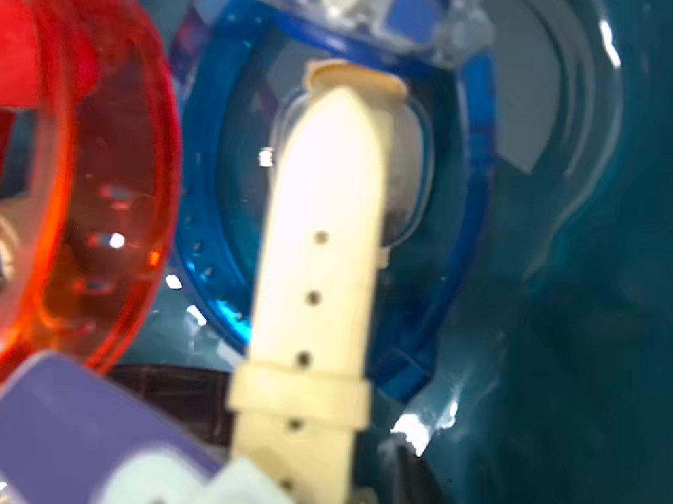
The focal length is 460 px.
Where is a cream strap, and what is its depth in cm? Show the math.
Position in the image: (299, 444)
Edges: (257, 280), (372, 302)
Size in pixels = sqrt((372 - 257)^2 + (302 - 280)^2) = 117 px
True size ≈ 1.4 cm
Distance = focal length * true size / size in pixels = 460 * 1.4 / 117 = 5.5 cm
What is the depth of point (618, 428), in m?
0.075
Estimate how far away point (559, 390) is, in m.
0.091
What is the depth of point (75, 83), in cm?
6.6
